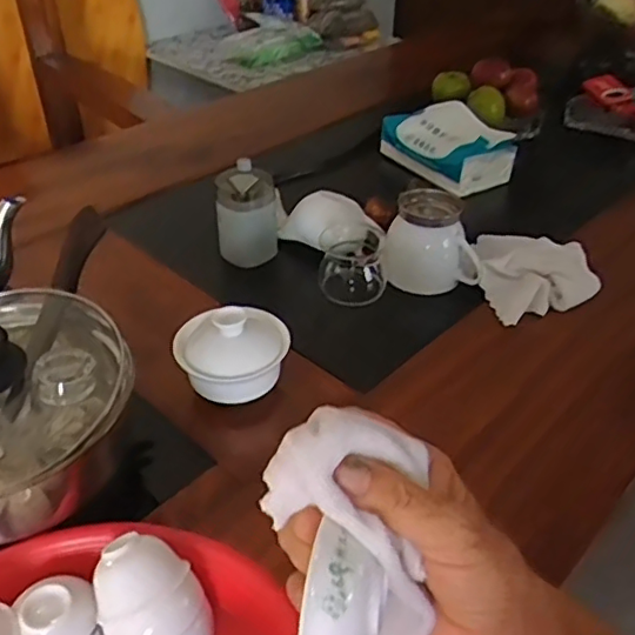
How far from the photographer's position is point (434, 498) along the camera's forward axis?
0.877ft

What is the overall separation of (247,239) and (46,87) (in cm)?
106.4

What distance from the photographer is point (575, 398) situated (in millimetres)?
529

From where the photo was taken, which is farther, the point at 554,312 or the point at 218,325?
the point at 554,312

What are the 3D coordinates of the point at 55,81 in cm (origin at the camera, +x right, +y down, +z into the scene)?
(-56.8, -51.2, 144.0)

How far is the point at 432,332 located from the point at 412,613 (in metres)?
0.402

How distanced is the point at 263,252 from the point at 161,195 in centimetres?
15.7

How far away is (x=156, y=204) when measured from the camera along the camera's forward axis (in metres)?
0.744

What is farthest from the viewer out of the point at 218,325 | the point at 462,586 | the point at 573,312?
the point at 573,312

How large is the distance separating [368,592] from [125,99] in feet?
4.292

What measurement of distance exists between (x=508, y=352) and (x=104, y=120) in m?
1.163

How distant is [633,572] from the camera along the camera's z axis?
4.230 ft

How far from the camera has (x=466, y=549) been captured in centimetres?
26.1

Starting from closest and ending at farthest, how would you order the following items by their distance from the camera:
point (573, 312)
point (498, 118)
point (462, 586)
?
1. point (462, 586)
2. point (573, 312)
3. point (498, 118)

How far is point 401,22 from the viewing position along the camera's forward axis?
269.6 cm

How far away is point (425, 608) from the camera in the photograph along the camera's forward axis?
0.268 meters

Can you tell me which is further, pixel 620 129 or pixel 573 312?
pixel 620 129

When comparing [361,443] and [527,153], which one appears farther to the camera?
[527,153]

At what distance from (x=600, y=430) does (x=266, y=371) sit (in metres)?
0.264

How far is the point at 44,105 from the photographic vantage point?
150.0cm

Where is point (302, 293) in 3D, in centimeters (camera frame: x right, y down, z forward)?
(-1.5, -2.5, 68.1)

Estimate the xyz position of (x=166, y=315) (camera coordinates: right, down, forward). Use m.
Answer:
(-0.134, -0.002, 0.588)

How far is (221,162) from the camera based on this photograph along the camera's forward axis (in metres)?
0.901
